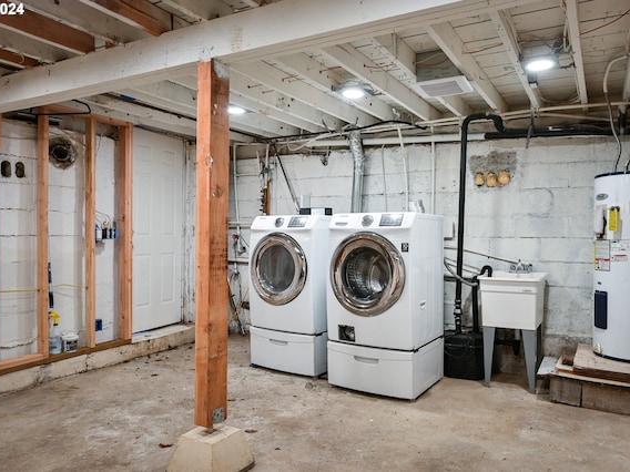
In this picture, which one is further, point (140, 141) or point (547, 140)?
point (140, 141)

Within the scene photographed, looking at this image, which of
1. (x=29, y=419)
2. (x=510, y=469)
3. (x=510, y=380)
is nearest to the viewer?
(x=510, y=469)

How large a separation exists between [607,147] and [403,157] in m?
1.79

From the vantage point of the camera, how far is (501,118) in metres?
4.31

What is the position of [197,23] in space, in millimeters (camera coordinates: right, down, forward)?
(-612, -1113, 2522)

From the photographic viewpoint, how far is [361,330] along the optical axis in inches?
146

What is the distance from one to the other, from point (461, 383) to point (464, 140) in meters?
2.13

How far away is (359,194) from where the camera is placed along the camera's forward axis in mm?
4977

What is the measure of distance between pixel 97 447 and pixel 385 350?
2002mm

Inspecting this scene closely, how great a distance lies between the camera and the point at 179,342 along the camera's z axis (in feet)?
17.3

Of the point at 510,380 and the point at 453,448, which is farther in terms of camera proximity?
the point at 510,380

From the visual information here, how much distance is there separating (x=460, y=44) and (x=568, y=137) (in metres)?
1.77

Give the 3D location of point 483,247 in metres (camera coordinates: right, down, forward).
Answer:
(1.60, 0.11, 4.49)

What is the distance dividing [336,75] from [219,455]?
2711mm

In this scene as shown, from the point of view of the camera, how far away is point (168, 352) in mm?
5010

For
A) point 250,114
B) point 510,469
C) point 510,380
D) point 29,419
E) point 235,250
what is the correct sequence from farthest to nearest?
point 235,250 > point 250,114 > point 510,380 > point 29,419 > point 510,469

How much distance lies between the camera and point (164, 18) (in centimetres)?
264

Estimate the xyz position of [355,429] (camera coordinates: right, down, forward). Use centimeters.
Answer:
(26, 125, 309)

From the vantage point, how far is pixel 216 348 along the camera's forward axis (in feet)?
8.06

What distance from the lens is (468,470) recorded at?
2546 mm

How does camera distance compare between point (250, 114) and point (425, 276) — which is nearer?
point (425, 276)

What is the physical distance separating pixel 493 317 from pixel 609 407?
38.4 inches

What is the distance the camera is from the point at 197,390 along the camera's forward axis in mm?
2442
